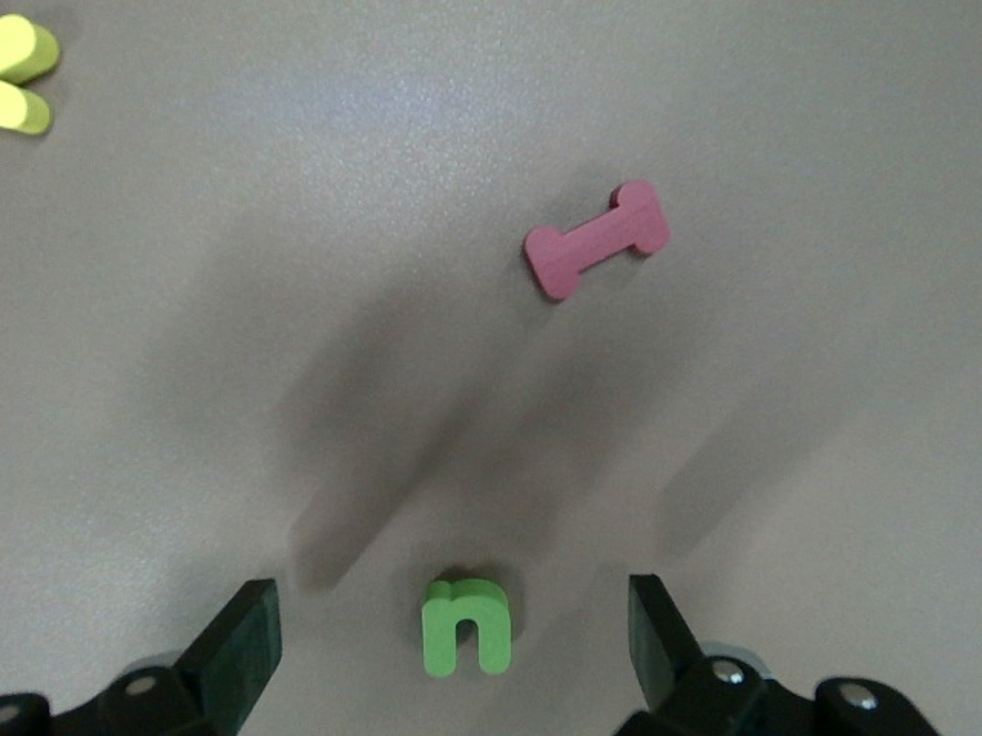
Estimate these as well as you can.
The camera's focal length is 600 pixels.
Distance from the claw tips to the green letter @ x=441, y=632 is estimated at 0.014 m.
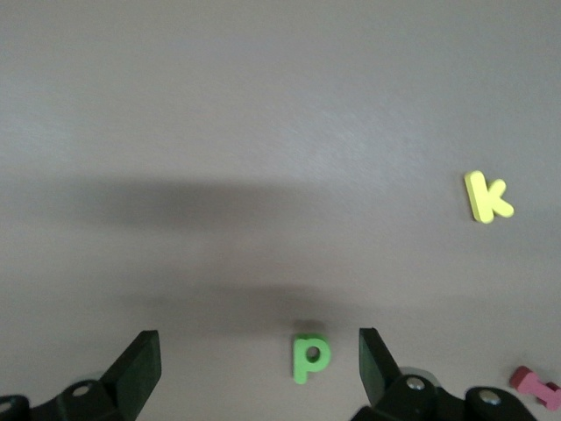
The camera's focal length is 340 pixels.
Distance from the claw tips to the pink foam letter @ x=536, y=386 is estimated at 0.201 m.
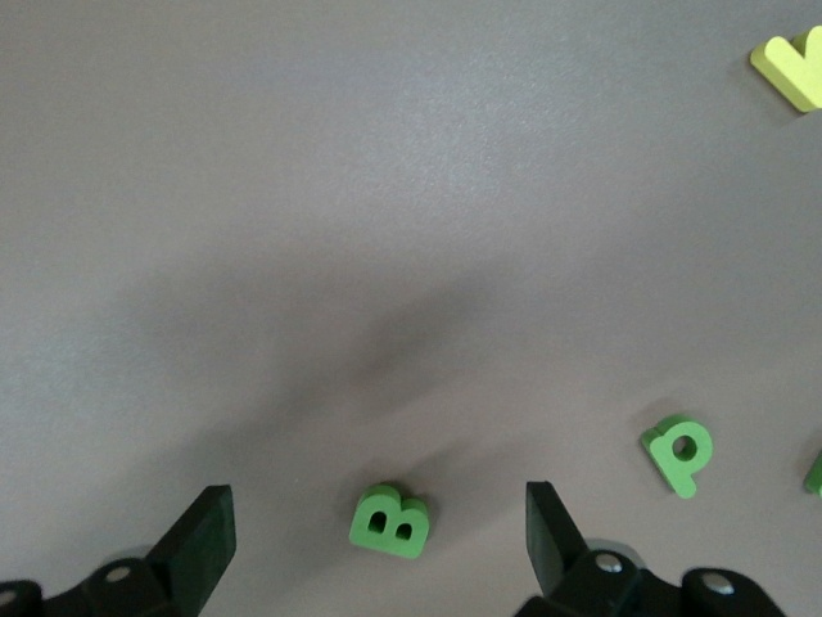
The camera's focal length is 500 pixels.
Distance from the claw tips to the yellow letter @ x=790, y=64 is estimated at 0.213 m.
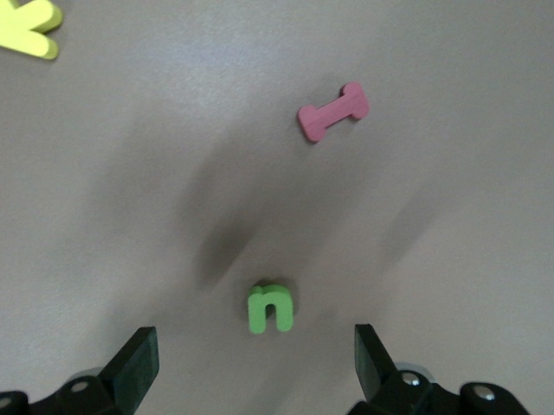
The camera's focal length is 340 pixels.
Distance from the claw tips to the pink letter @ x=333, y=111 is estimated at 0.111 m.
